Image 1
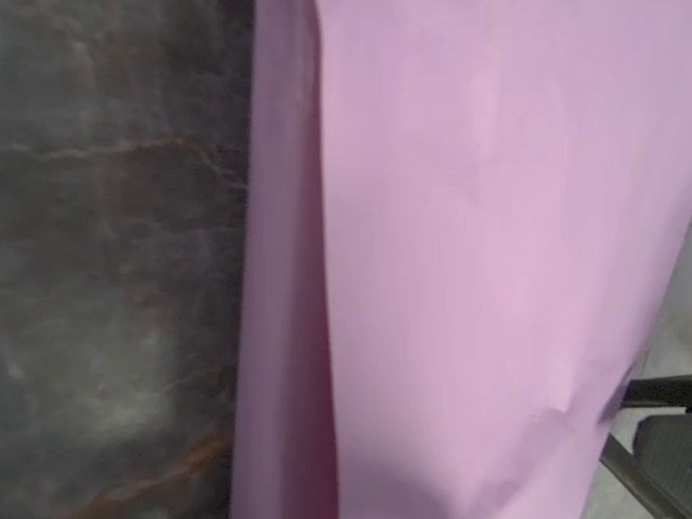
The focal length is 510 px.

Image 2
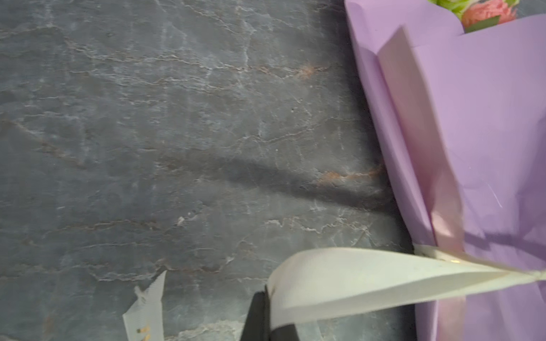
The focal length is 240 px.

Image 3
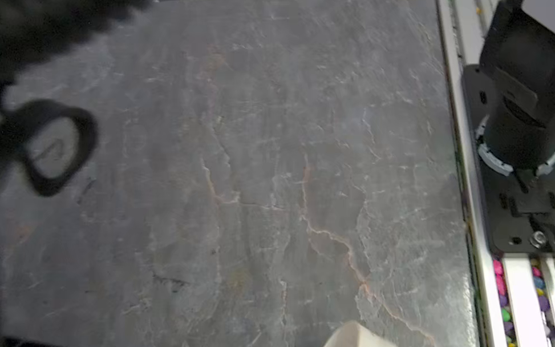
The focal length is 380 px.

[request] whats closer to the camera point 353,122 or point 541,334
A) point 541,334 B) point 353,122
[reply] A)
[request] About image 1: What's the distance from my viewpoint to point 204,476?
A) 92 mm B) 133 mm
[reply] A)
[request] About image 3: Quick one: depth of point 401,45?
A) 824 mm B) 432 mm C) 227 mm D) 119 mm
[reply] B)
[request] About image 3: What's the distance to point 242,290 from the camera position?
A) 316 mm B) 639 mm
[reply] A)
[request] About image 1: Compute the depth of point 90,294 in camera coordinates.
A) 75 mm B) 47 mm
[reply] A)
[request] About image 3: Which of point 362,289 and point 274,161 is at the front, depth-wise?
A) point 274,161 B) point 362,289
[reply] B)
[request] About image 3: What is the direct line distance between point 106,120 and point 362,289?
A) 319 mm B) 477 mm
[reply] A)
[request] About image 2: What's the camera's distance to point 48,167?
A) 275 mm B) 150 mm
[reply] B)
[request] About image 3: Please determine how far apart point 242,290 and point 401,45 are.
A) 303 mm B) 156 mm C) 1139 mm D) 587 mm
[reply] A)
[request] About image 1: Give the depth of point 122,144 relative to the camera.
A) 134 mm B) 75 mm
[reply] B)
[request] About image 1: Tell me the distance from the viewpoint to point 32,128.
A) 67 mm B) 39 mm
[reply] A)
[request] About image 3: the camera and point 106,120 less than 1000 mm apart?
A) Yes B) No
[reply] A)
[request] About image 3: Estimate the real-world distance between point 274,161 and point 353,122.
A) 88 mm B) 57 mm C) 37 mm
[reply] A)
